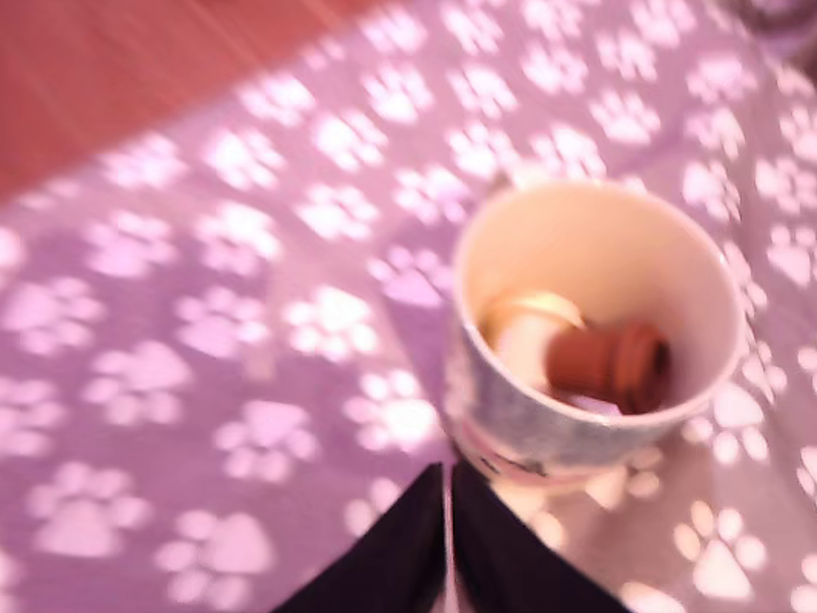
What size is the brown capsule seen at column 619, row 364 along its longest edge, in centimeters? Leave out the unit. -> 4
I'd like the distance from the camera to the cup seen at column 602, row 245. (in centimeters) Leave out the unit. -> 23
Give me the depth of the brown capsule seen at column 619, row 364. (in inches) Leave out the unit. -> 8
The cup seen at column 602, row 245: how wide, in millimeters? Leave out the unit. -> 78
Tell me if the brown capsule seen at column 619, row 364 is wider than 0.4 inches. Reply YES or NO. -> YES
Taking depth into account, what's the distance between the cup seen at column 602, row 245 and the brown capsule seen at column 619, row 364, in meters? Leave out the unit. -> 0.04
